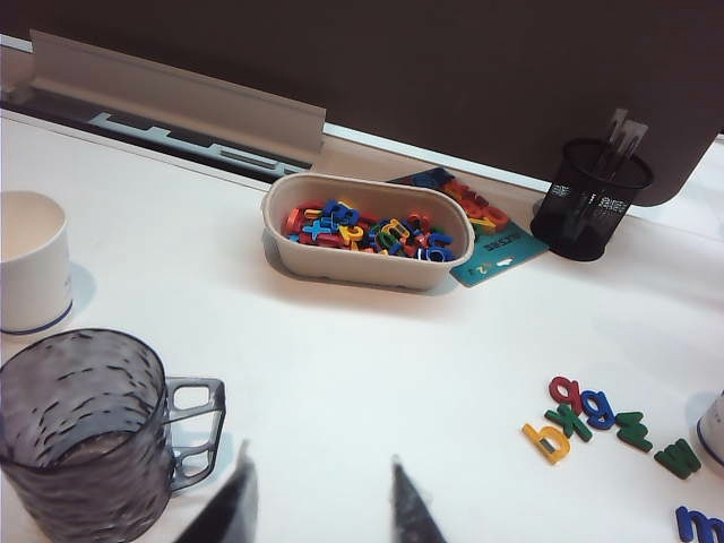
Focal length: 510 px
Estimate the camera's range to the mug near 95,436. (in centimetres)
about 31.1cm
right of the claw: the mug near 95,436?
no
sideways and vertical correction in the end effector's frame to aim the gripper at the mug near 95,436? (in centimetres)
15.8cm to the left, then 16.6cm down
